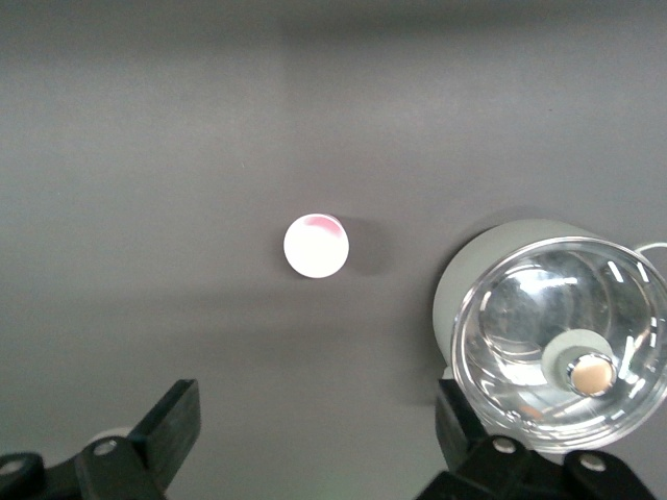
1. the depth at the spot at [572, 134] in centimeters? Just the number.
50.8
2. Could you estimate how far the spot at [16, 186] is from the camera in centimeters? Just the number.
56.7
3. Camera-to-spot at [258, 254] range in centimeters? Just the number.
56.5
